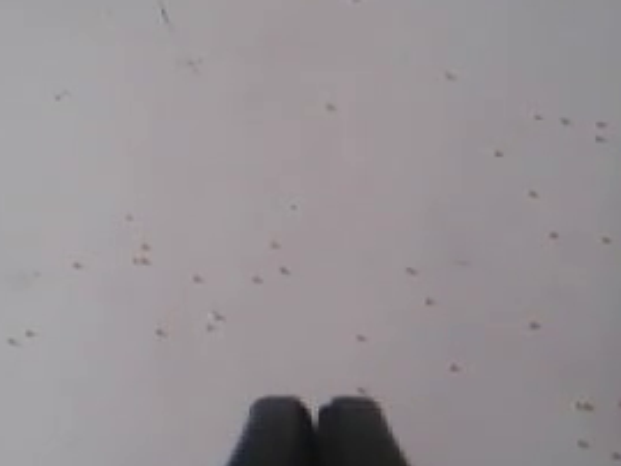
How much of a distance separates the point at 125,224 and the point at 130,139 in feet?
0.075

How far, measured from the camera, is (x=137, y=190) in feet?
0.988

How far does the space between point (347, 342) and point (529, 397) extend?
48 mm

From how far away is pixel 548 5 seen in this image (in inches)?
11.78

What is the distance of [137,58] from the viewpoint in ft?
0.997

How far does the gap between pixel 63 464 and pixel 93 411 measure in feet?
0.051

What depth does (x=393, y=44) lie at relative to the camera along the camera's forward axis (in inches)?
11.84

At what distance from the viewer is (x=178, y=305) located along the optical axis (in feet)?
0.980

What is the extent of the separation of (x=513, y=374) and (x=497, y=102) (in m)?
0.071

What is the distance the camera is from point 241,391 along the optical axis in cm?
29.7

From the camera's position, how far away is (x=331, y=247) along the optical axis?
298 mm

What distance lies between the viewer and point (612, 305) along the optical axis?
293mm

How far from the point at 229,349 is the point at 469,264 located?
0.066 meters

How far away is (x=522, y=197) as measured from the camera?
0.971 feet

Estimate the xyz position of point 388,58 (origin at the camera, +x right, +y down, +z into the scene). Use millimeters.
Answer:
(21, -46, 300)

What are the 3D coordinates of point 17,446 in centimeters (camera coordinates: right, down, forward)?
(-7.6, 5.5, 29.9)

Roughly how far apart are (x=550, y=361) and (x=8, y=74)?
162 millimetres

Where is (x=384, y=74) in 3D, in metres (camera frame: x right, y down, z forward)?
(0.020, -0.042, 0.300)
